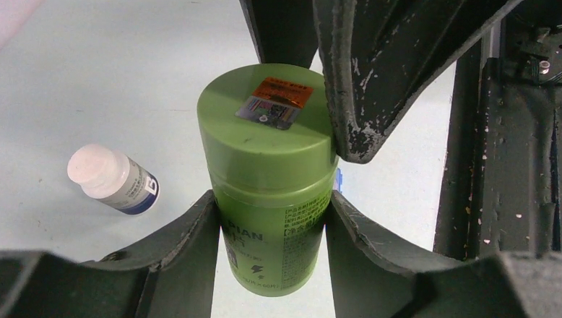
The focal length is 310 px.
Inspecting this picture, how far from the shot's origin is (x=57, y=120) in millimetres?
427

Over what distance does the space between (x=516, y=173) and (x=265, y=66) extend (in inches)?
11.66

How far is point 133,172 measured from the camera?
304 mm

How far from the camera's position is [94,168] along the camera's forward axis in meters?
0.27

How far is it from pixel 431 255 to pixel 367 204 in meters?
0.24

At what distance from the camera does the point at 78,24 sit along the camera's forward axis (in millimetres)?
518

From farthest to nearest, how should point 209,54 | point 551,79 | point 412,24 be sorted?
point 209,54, point 551,79, point 412,24

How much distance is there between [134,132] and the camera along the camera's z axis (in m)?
0.40

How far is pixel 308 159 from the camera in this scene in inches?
3.56

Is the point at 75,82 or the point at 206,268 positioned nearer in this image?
the point at 206,268

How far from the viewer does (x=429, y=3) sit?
0.231 ft

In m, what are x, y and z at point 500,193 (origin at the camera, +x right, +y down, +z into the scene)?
(0.206, 0.032, 0.289)

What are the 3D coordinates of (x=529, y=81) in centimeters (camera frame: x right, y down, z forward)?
(26.5, -8.3, 32.8)

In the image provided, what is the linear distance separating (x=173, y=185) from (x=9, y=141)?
10.60 inches

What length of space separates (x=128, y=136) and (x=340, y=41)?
387 mm

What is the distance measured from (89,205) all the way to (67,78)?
226mm

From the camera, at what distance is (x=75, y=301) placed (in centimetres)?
4.1

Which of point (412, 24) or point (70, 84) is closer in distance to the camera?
point (412, 24)

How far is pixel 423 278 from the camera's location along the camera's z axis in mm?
45

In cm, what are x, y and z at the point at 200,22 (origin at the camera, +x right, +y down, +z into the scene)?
(-12.2, -20.6, 46.8)

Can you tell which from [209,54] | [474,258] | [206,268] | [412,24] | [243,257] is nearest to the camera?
[412,24]

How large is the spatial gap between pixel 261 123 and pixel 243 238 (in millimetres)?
51

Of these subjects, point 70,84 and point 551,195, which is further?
point 70,84
